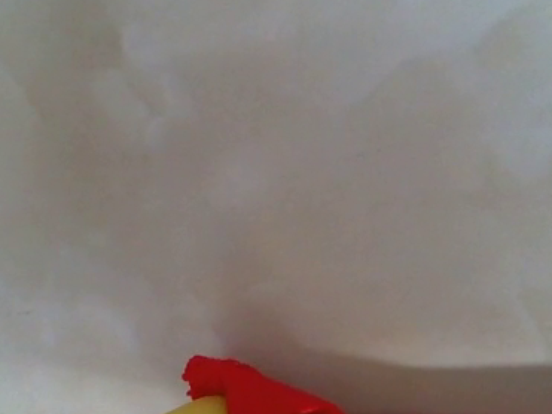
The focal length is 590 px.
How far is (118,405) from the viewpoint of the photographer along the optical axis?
0.103 metres

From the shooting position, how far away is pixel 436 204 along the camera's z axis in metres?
0.092

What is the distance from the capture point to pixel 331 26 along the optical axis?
0.089 metres

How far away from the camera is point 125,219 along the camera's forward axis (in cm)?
9.7

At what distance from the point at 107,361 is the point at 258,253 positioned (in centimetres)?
3.4

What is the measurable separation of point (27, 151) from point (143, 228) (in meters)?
0.024

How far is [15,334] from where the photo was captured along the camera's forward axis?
0.338ft

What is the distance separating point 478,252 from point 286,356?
0.035 metres

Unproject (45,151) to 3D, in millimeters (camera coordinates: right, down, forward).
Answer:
(-39, -9, 96)

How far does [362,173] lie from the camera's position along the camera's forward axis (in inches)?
3.64

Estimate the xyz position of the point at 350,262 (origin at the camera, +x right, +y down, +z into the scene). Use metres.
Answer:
(0.012, 0.009, 0.095)

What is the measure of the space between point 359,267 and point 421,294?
11 mm

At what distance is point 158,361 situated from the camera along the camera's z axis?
10.1 cm

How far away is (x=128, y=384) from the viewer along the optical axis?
10.3cm

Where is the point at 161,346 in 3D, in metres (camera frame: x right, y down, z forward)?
(-0.020, 0.024, 0.101)

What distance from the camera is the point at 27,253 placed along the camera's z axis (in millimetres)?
100

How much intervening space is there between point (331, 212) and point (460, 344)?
1.17 inches
